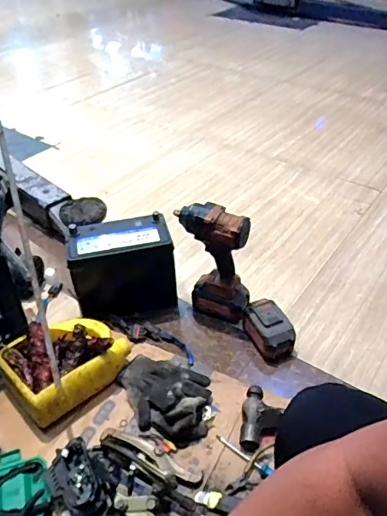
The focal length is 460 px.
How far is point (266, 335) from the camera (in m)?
0.988
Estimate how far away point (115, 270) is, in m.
1.014
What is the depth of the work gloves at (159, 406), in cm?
90.4
